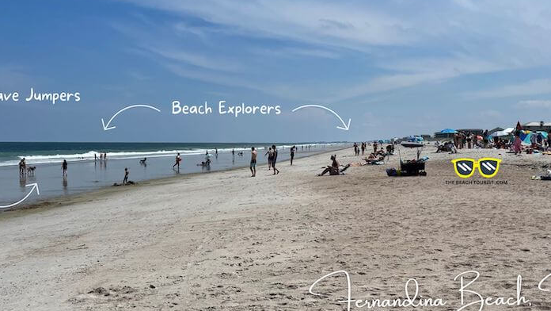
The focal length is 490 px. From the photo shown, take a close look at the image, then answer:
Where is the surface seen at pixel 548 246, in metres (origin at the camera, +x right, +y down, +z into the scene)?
(4.54, 1.51, 8.03)

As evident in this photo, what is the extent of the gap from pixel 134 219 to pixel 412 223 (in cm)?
840

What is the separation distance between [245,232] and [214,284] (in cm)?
368

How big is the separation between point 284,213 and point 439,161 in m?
19.7

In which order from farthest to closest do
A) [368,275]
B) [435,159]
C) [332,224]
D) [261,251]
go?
[435,159], [332,224], [261,251], [368,275]

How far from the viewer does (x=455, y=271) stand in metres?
6.98

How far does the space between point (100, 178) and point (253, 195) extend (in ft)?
72.7

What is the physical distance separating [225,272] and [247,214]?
19.1 feet

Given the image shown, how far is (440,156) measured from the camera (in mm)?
33723

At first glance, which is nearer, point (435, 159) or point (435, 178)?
point (435, 178)

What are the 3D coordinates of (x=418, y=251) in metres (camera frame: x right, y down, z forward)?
(2.41, 1.62, 8.20)

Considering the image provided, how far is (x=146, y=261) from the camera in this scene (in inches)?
354

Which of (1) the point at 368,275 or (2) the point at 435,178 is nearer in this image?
(1) the point at 368,275

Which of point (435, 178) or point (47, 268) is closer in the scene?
point (47, 268)

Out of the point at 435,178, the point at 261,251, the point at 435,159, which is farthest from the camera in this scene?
the point at 435,159

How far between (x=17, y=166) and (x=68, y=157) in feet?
73.5

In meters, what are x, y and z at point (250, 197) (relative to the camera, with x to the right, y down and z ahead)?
(-0.88, 1.52, 17.67)

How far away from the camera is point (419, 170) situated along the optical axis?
21926 mm

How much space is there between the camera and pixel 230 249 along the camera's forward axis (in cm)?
930

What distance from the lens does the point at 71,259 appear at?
384 inches

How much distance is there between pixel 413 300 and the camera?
5981mm

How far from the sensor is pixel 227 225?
474 inches

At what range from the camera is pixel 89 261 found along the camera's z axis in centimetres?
942
